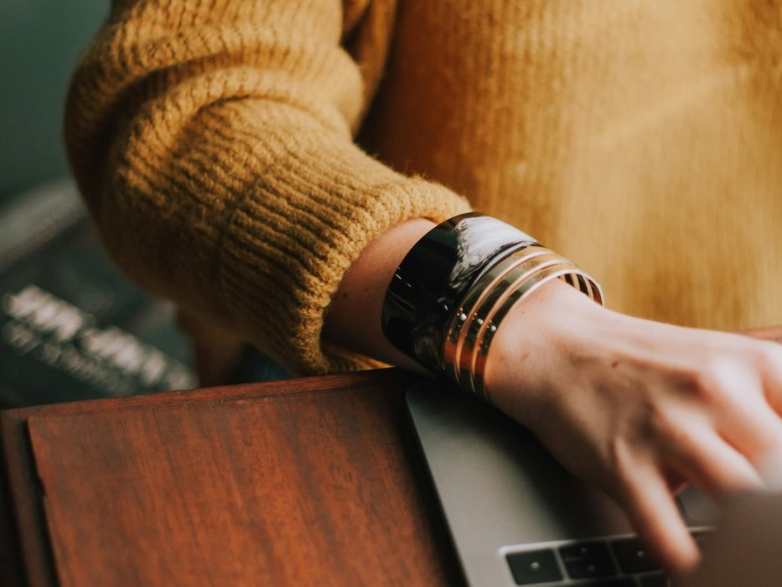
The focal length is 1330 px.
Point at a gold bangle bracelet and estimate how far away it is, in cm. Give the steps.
Position in the image: (515, 299)
Edges: (470, 366), (576, 266)
Size in pixels = sqrt((576 - 470)^2 + (366 - 266)^2) = 146 px
True size: about 5.1 cm
Depth = focal length * true size / size in pixels = 1330 * 5.1 / 146 = 46.5 cm
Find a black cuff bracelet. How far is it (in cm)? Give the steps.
Position in the image: (465, 293)
Edges: (395, 345), (538, 243)
Size in pixels = sqrt((538 - 395)^2 + (345 - 243)^2) = 176 px
True size: about 6.2 cm
Depth = focal length * true size / size in pixels = 1330 * 6.2 / 176 = 46.9 cm
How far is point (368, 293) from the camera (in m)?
0.48
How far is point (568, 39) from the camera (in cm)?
62.0
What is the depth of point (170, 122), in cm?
53.6
